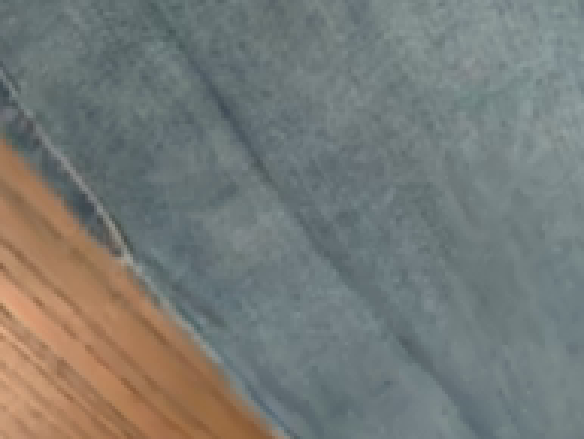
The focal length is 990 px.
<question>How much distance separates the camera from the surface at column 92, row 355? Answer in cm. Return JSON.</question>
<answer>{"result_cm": 22.0}</answer>
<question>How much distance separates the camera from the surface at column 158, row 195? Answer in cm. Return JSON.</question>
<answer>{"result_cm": 21.0}</answer>
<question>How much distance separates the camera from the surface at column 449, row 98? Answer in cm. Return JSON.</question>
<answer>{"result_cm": 21.5}</answer>
